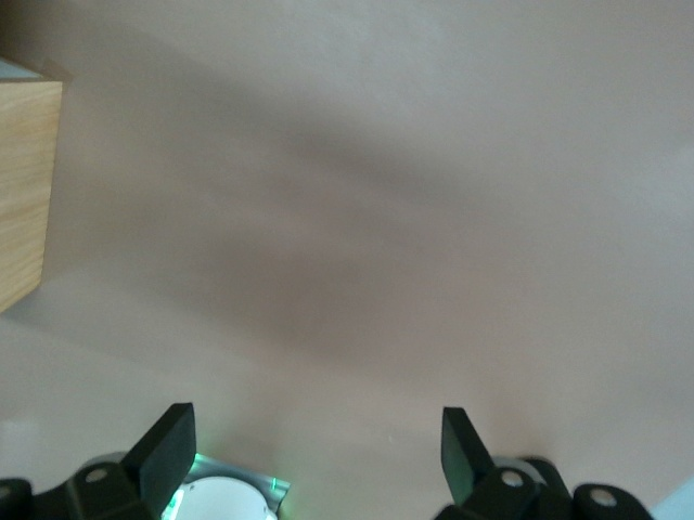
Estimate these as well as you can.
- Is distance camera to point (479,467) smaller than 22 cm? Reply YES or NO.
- YES.
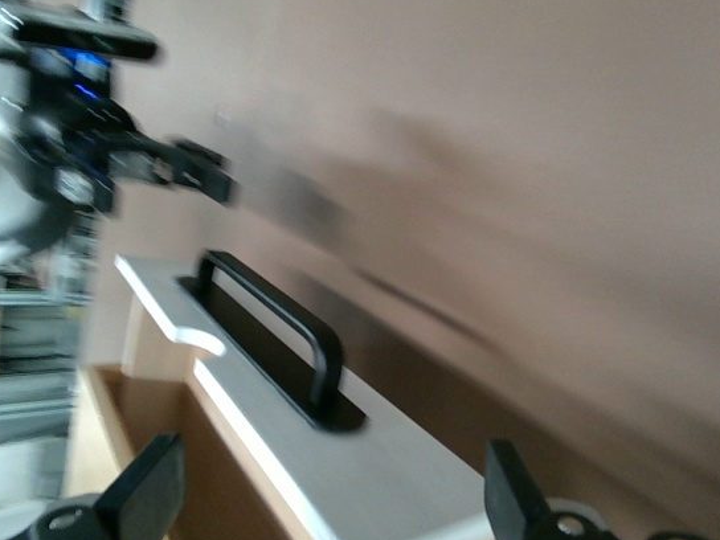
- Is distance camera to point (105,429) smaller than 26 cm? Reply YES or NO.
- NO.
